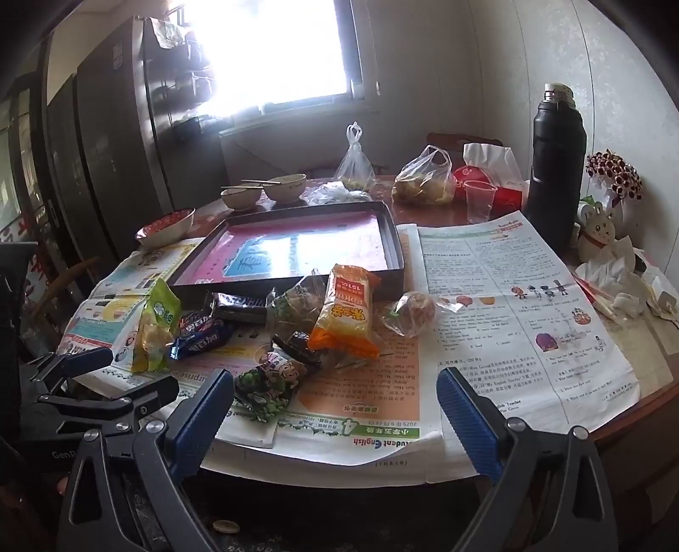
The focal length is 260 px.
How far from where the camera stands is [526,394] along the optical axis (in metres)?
0.166

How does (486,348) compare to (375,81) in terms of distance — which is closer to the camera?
(486,348)

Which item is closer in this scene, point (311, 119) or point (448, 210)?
point (448, 210)

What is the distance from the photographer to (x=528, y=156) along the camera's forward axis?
0.784 m

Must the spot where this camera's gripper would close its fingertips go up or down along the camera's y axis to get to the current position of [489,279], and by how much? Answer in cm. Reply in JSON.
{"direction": "up", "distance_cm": 5.9}

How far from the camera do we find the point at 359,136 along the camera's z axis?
54.3 cm

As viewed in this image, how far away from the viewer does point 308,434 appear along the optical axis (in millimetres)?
168

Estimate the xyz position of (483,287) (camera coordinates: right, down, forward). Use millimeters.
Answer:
(178, -11, 282)

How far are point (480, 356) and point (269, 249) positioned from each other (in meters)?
0.325

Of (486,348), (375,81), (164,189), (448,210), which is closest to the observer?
(486,348)

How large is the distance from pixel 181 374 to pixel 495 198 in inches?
23.01

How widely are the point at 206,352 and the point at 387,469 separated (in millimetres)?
207

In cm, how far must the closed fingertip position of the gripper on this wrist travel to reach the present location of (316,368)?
8.0

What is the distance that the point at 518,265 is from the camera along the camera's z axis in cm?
30.8

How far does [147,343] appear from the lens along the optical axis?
0.220 metres

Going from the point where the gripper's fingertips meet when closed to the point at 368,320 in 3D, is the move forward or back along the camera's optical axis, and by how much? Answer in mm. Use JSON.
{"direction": "forward", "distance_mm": 71}

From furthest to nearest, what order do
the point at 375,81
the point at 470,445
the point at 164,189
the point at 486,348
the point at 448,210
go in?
the point at 375,81
the point at 164,189
the point at 448,210
the point at 486,348
the point at 470,445

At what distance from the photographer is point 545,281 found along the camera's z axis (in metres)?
0.271

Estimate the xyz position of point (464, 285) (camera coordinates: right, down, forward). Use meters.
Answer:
(0.154, -0.013, 0.288)

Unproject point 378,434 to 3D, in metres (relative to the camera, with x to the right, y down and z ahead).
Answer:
(0.029, 0.097, 0.163)

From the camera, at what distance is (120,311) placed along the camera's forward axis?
1.052 feet

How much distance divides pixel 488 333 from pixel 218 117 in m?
1.385

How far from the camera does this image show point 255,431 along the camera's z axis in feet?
0.561

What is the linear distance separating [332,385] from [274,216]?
0.355 meters

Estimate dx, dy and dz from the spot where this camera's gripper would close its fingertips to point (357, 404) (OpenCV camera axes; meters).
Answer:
(0.014, 0.046, 0.060)

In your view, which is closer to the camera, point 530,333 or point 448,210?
point 530,333

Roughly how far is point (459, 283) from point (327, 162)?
1280 mm
